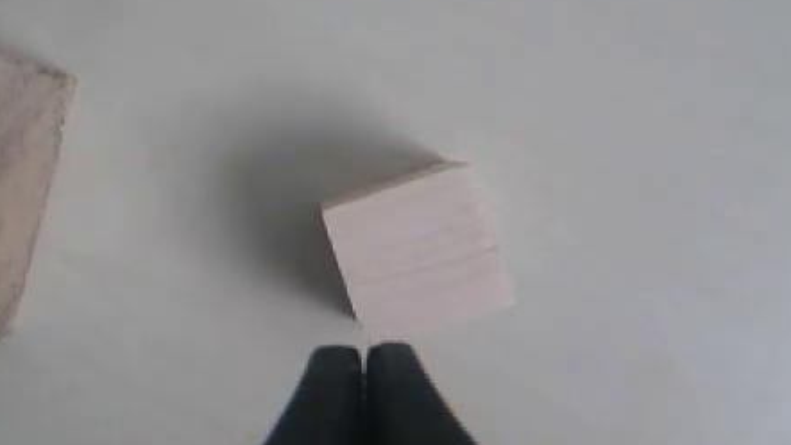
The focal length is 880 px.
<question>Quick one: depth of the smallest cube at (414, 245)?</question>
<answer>approx. 22.2 cm</answer>
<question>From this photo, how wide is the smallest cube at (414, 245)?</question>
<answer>approx. 3.8 cm</answer>
